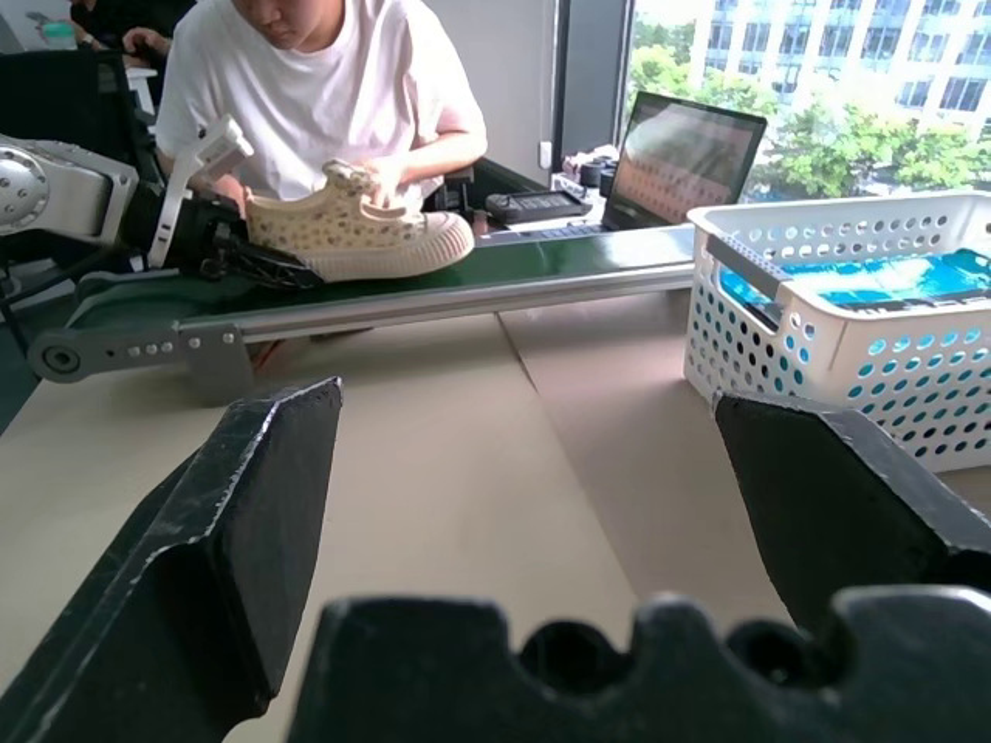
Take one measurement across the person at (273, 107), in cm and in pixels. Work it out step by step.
Real size ~ 48.6 cm
Endpoints: (160, 107), (479, 107)
Size in pixels = 479 - 160 = 319 px
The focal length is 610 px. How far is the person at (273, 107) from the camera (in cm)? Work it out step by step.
Distance from the camera = focal length * real size / size in pixels = 610 * 48.6 / 319 = 92.9 cm
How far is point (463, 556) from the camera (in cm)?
30.7
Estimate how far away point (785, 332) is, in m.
0.314
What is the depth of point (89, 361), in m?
0.393
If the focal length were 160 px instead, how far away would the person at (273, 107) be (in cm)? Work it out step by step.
Distance from the camera = focal length * real size / size in pixels = 160 * 48.6 / 319 = 24.4 cm
